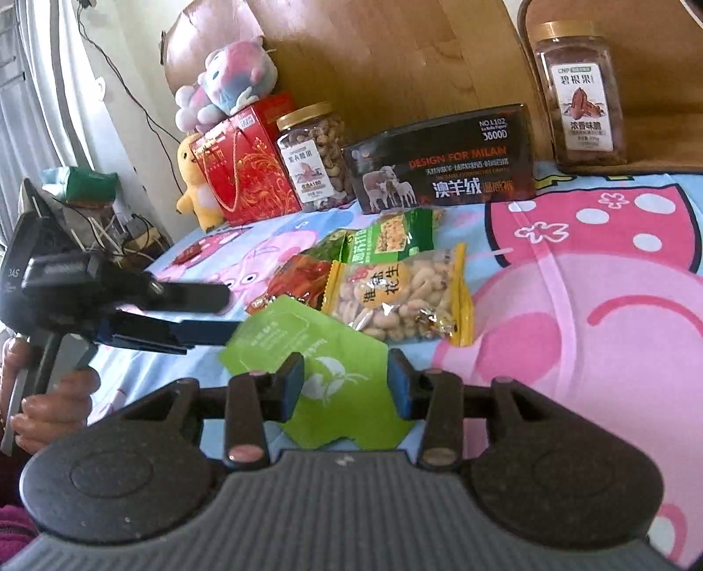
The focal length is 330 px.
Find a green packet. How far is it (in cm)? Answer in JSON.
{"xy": [399, 236], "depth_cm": 22.5}
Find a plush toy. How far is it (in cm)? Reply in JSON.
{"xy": [240, 72], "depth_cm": 43.8}
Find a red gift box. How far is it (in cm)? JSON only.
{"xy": [257, 191], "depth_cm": 53.7}
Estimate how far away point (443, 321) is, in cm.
16.1
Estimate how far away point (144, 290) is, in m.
0.143
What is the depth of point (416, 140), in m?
0.291
